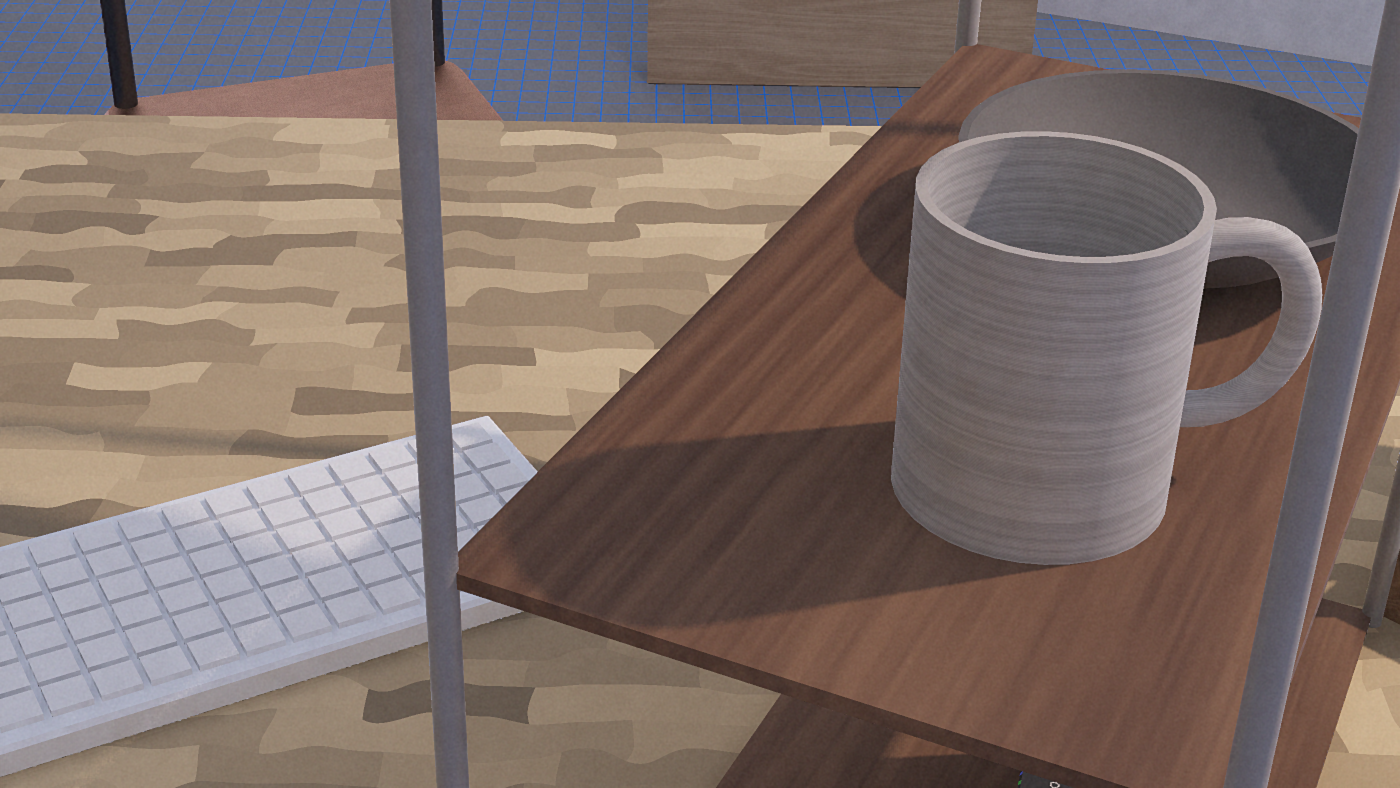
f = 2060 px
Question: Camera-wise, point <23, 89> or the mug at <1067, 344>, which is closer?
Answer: mug at <1067, 344>

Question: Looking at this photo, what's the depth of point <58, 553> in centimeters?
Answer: 85.7

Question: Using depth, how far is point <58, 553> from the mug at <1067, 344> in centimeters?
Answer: 51.7

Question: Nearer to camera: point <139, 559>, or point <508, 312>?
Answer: point <139, 559>

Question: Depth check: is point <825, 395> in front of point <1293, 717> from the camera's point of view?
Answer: yes

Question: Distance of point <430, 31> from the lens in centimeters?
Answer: 43.9

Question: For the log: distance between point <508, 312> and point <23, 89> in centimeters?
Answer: 281.7

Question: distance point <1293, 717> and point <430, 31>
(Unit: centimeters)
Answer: 50.8

